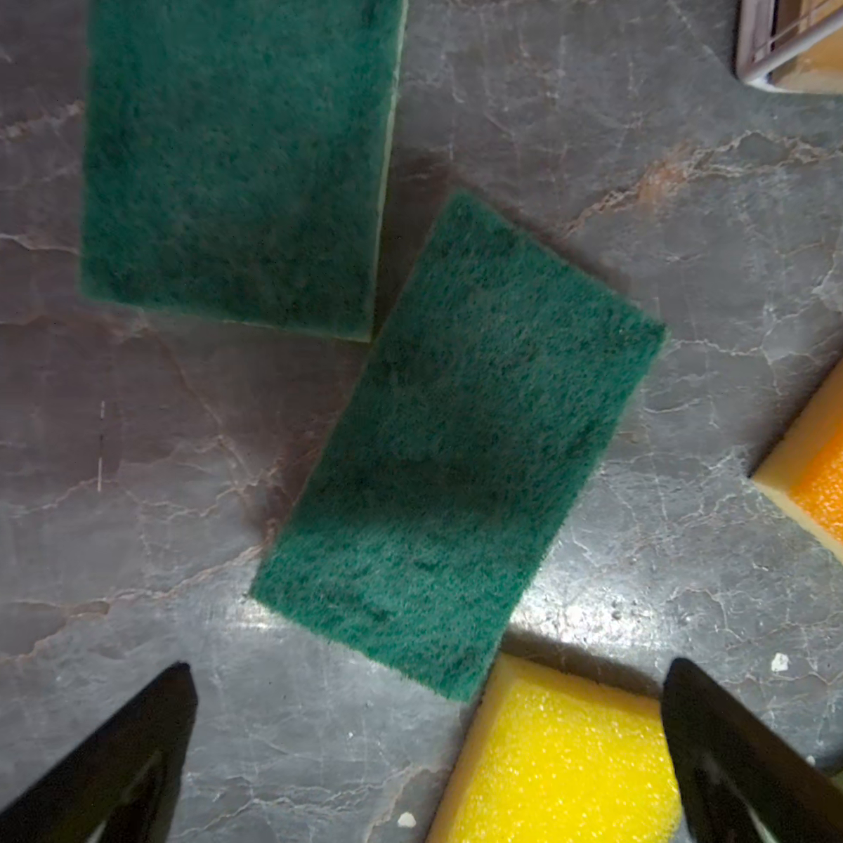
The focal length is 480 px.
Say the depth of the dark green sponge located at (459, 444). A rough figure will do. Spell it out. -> Thirteen centimetres
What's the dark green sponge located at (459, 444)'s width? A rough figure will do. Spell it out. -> Seven centimetres
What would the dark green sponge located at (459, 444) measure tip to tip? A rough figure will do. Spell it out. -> Eleven centimetres
